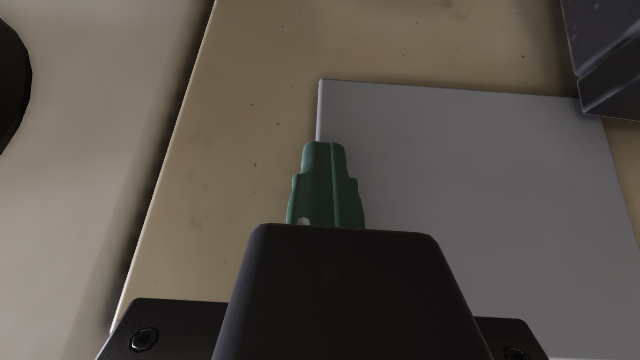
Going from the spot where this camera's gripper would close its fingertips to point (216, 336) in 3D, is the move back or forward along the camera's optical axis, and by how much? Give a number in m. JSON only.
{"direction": "back", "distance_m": 0.113}

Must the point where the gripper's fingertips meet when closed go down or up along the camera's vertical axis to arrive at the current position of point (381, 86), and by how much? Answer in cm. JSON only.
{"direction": "up", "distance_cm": 5.2}

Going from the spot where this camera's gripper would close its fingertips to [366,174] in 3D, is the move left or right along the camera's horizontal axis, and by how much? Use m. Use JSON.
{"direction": "right", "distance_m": 0.027}

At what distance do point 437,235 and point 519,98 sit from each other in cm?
12.0

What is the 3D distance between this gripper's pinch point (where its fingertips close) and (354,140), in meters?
0.039

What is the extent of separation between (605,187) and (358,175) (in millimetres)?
159

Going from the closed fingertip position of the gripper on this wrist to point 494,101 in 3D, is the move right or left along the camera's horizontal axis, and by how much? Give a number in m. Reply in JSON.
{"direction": "right", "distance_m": 0.120}

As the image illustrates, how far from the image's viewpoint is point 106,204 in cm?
18.9

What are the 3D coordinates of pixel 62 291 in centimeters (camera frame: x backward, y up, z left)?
(-17.2, -6.2, 14.4)

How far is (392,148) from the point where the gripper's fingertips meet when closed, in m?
0.054

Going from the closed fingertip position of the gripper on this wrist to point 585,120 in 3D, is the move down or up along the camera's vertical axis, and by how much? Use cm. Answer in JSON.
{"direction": "up", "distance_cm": 2.8}

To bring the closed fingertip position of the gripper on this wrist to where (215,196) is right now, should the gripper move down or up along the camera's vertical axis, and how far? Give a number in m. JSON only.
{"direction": "down", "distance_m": 0.023}

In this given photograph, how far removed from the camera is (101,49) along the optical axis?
0.744ft

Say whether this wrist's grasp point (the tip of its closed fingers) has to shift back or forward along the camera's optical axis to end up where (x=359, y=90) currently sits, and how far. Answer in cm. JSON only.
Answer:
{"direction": "forward", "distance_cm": 4.3}

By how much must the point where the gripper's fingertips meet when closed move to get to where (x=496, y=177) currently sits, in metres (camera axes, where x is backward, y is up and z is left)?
(-0.027, -0.011, -0.110)

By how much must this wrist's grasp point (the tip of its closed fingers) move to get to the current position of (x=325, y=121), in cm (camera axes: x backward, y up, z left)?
(-3.4, 2.5, -0.2)

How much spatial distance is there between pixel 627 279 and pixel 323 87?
216 millimetres

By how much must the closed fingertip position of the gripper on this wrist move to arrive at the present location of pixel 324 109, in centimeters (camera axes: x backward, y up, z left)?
(-3.7, 3.4, -0.1)

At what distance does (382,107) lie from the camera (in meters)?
0.208

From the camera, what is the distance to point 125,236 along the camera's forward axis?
0.189 meters
